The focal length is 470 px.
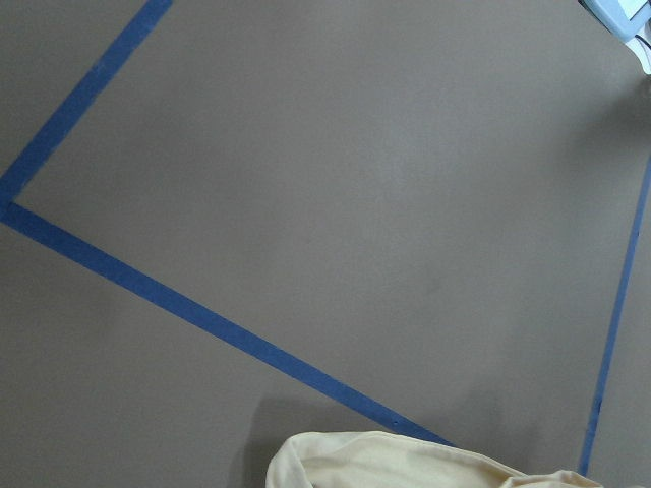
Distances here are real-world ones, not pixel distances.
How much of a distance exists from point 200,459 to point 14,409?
83 millimetres

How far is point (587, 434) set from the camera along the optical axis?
1.130ft

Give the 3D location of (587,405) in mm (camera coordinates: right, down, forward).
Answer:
(194, 118, 350)

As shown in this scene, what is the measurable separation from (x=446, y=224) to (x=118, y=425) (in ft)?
0.73

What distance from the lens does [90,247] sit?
218 millimetres

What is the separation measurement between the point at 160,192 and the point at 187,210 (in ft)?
0.05

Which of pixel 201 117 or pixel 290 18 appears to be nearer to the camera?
pixel 201 117

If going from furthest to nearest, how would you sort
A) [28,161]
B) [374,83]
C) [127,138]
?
[374,83] > [127,138] > [28,161]

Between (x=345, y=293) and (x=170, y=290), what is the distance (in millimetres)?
98

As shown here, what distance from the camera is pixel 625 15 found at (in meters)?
0.60

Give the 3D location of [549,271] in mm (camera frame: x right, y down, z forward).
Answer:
(168, 19, 356)

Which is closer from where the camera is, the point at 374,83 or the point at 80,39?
the point at 80,39

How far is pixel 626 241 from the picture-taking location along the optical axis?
1.329 ft

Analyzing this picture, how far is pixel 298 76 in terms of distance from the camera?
28.2 cm

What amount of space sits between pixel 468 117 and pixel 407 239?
4.32 inches

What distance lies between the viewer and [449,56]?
0.34 m

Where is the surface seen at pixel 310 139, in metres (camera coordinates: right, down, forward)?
(-0.009, -0.063, 0.279)

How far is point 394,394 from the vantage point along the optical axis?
279 millimetres

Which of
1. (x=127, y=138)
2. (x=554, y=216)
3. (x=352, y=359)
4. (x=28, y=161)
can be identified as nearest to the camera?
(x=28, y=161)

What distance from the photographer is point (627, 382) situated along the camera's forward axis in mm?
376

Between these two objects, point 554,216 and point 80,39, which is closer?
point 80,39

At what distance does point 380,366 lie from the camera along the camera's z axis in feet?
0.91

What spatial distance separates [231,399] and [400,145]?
186 mm
